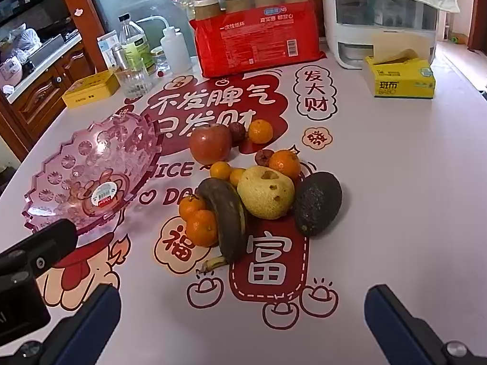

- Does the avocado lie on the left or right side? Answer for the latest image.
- right
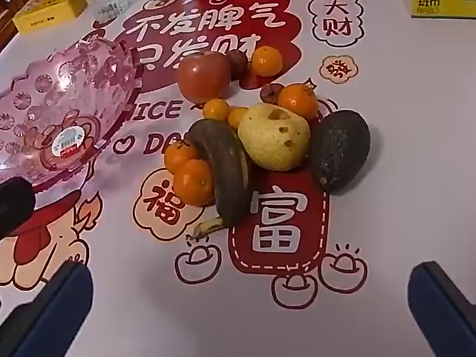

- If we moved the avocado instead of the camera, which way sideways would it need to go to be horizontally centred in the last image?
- left
